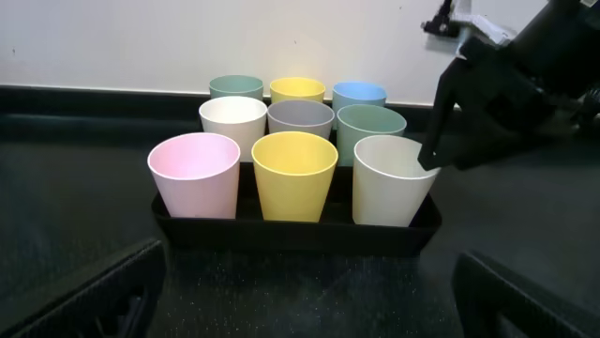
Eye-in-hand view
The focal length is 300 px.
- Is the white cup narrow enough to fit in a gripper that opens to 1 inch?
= No.
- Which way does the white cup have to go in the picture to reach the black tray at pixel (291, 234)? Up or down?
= down
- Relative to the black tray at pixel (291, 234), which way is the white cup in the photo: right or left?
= right
